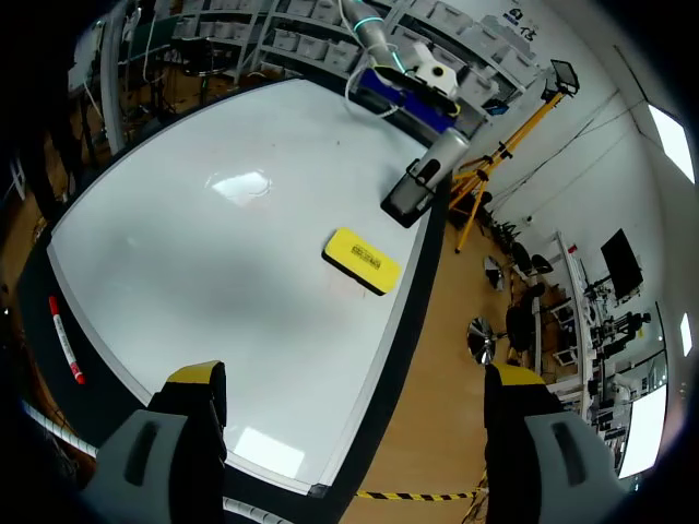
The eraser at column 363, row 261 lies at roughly 12.5 inches from the camera.
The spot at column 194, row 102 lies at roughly 45.7 inches from the camera.
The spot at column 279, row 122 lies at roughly 16.8 inches from the camera.
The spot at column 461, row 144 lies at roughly 11.4 inches from the camera.
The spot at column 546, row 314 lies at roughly 80.7 inches from the camera.
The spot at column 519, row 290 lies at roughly 83.2 inches from the camera.
